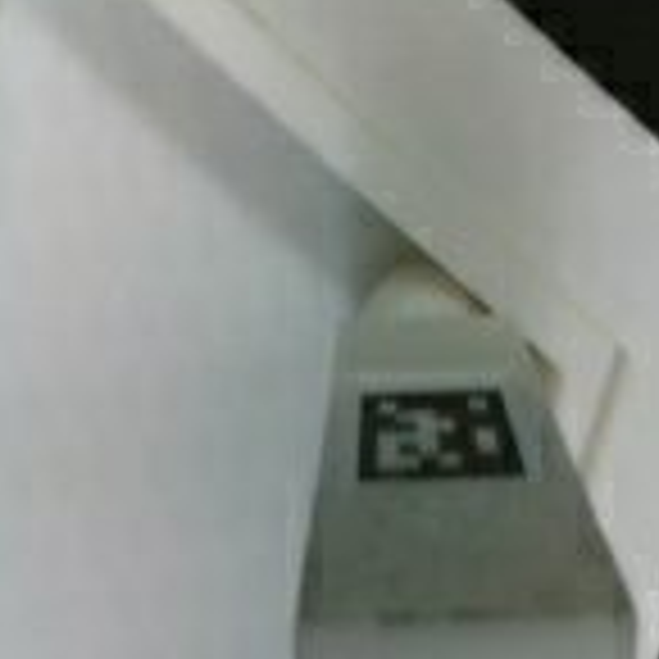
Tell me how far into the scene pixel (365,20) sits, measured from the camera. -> Around 12.1cm
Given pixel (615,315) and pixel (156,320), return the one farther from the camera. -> Pixel (156,320)
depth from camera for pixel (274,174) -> Around 15.2cm
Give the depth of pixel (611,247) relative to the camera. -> Around 12.1cm
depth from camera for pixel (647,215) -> Around 12.0cm
